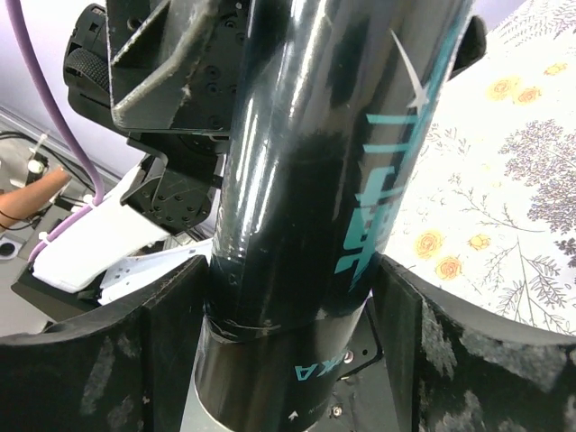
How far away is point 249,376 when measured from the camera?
12.8 cm

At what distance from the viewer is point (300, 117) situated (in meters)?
0.094

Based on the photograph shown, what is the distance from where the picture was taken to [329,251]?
0.110 metres

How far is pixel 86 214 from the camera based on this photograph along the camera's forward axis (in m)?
0.343

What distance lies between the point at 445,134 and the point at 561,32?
16.5 cm

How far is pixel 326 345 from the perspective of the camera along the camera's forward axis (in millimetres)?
128

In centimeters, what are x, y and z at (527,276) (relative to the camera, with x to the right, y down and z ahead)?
(20.5, 5.2, 29.6)

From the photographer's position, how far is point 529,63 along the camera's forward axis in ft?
1.364

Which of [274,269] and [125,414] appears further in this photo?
[274,269]

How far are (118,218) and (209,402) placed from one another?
221 mm

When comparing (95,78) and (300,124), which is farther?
(95,78)

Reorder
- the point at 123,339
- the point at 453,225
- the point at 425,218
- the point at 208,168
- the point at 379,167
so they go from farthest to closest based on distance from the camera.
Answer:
the point at 425,218
the point at 453,225
the point at 208,168
the point at 379,167
the point at 123,339

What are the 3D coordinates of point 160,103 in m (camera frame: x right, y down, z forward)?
(-0.043, -0.038, 0.120)

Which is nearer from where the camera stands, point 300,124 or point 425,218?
point 300,124

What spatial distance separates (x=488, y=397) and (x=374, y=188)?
0.060 m

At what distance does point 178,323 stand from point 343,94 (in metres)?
0.084

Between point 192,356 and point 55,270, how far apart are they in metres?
0.326

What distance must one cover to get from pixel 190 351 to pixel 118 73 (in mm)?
106

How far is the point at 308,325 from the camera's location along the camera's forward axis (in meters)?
0.120

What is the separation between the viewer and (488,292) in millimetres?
313

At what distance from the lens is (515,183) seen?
34.9 centimetres

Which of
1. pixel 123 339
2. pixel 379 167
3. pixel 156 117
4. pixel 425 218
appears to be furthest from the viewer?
pixel 425 218

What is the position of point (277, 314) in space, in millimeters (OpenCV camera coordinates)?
(-4, 33, 117)
